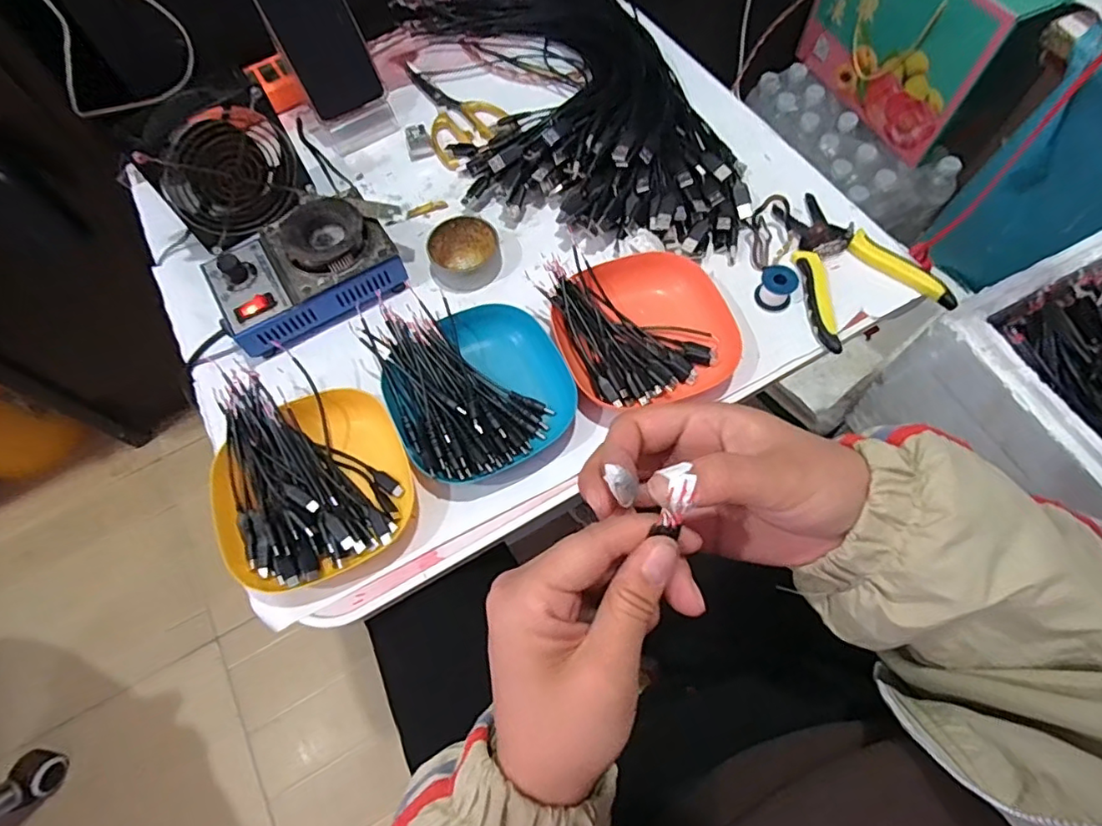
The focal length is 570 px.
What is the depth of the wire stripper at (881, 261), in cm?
50.4
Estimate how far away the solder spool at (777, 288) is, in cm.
49.0
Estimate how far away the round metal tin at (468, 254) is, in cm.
51.9
